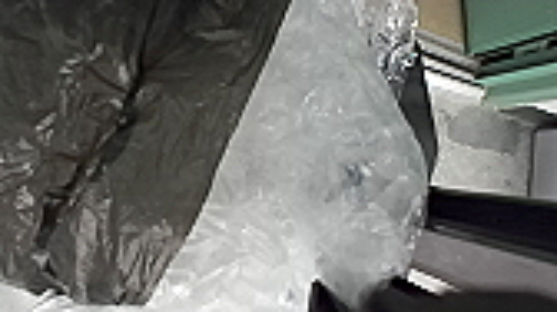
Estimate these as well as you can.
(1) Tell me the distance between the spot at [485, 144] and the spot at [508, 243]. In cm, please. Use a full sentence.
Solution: The segment joining the spot at [485, 144] and the spot at [508, 243] has a length of 103.1 centimetres.
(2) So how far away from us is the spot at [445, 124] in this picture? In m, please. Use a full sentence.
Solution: The distance from the camera to the spot at [445, 124] is 0.939 metres.
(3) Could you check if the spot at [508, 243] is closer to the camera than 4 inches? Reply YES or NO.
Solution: NO
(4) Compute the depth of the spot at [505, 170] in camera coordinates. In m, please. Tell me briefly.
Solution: The spot at [505, 170] sits 1.037 metres from the camera.
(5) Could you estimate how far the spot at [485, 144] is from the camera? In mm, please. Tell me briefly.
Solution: The spot at [485, 144] sits 1010 millimetres from the camera.
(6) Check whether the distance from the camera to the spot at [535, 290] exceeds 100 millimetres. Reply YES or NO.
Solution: YES
